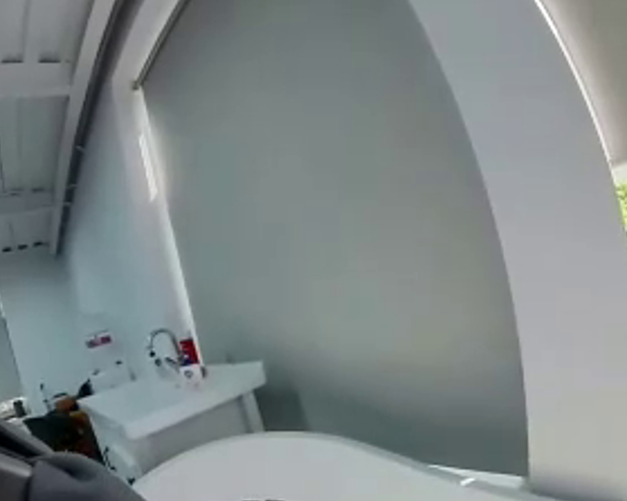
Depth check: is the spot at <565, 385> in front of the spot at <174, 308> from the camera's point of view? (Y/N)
Y.

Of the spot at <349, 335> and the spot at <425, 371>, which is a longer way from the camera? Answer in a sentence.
I'd go with the spot at <349, 335>.

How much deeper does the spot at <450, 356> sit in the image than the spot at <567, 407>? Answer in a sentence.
I'd say 32cm.

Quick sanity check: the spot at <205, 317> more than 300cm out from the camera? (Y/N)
N.

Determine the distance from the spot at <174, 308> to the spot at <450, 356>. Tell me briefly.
Roughly 145cm.

